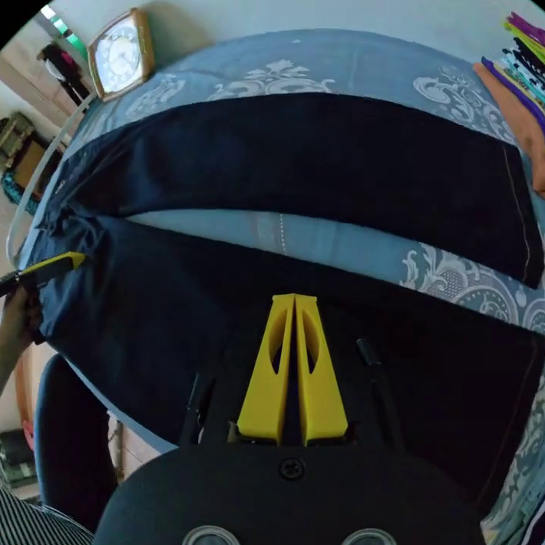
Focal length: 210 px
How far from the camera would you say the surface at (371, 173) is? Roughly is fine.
approx. 24 cm
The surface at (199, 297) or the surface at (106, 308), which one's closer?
the surface at (199, 297)
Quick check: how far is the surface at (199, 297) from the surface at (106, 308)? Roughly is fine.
approx. 19 cm
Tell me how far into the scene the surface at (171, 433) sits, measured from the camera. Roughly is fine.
approx. 20 cm
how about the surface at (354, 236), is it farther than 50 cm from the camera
no
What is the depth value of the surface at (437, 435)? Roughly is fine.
approx. 14 cm
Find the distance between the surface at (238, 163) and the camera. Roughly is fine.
approx. 30 cm
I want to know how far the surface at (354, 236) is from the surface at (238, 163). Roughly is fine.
approx. 20 cm
